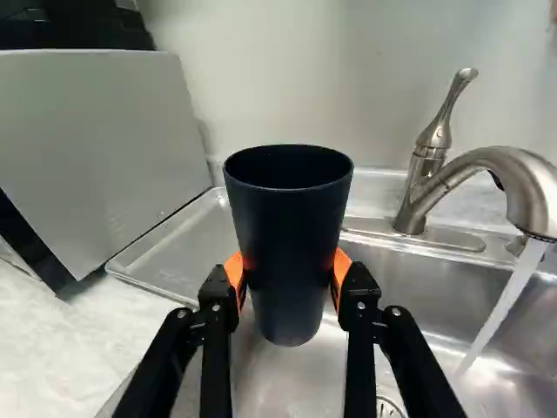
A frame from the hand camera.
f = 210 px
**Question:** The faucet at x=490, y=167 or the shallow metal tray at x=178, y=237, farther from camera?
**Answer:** The shallow metal tray.

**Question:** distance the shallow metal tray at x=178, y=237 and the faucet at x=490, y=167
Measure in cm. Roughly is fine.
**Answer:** Roughly 50 centimeters.

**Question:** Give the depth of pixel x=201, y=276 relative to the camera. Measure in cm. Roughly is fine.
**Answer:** Roughly 35 centimeters.

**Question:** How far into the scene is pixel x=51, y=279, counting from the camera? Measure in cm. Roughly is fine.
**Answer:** Roughly 28 centimeters.

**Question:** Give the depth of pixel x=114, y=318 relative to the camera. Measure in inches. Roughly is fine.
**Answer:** Roughly 11 inches.

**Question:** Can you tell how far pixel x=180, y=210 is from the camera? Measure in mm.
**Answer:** Roughly 473 millimeters.

